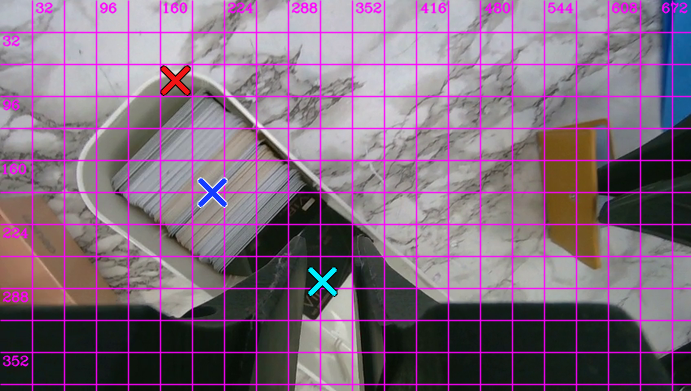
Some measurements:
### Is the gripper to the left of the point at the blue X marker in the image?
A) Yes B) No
B

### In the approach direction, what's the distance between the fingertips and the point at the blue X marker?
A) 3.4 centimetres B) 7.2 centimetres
B

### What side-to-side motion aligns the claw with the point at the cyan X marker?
Left: 1.5 centimetres.

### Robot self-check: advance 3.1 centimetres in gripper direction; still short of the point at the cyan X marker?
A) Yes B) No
A

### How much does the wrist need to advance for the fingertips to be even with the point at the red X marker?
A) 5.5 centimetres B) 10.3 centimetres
B

